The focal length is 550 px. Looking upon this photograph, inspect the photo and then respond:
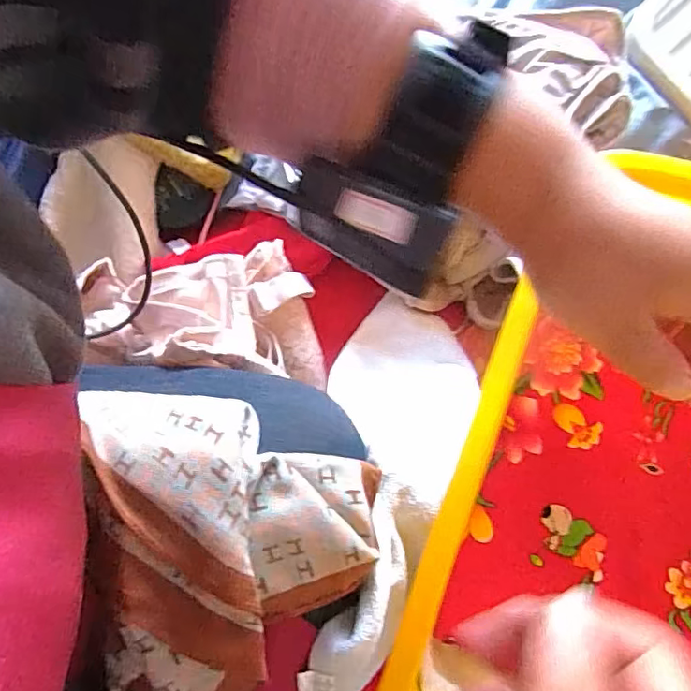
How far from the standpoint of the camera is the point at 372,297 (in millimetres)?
532

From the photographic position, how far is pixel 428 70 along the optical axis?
0.671 ft

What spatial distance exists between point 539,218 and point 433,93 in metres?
0.061

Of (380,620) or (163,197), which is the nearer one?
(380,620)

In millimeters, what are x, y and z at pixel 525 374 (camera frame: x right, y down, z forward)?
(139, 22, 415)

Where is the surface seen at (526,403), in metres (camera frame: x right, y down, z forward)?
(0.138, 0.044, 0.409)

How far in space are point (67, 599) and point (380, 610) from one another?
22.7 cm

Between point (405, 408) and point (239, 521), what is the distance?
0.221 metres

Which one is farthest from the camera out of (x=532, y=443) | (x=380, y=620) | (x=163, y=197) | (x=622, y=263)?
(x=163, y=197)

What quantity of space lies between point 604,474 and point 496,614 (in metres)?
0.232

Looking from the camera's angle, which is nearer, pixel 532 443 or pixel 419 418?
pixel 532 443

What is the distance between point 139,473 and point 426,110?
241 millimetres

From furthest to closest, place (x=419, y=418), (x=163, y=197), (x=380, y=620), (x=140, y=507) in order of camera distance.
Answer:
1. (x=163, y=197)
2. (x=419, y=418)
3. (x=380, y=620)
4. (x=140, y=507)

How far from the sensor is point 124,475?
1.023 feet

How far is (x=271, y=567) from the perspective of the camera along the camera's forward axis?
1.108 feet

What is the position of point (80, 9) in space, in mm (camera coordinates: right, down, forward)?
(-87, -111, 193)

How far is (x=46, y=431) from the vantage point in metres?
0.201

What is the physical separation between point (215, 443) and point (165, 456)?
0.029 meters

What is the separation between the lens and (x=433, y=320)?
511 millimetres

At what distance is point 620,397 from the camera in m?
0.413

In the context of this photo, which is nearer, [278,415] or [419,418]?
[278,415]

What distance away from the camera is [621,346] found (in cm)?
22.5

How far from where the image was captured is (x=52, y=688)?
17.2 centimetres
